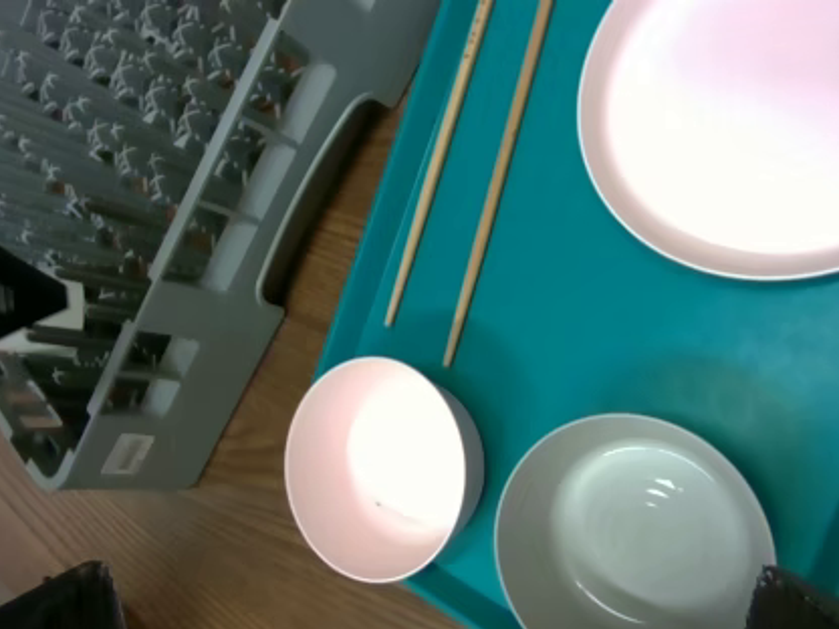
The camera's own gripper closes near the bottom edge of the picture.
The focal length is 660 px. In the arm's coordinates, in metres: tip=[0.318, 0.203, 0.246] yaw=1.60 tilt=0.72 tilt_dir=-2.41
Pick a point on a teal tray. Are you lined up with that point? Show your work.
Teal tray: pixel (801, 369)
Spot straight below the gripper: (690, 480)
Gap right in the image ~ 0.048 m
Gap up in the image ~ 0.051 m
Image right, in the arm's axes = (cos(yaw), sin(yaw)) = (cos(1.60), sin(1.60)) = (-0.029, 1.000)
Image up, in the arm's axes = (-sin(yaw), cos(yaw)) = (-1.000, -0.029)
Move = gap right * image right + gap up * image up = 0.048 * (-0.029, 1.000) + 0.051 * (-1.000, -0.029) = (-0.052, 0.047) m
Goal = tip + move = (0.318, 0.203) + (-0.052, 0.047) = (0.266, 0.250) m
Length of the move = sqrt((-0.052)**2 + 0.047**2) = 0.070 m
Lined up (within 0.02 m)? 0.070 >= 0.02, so no
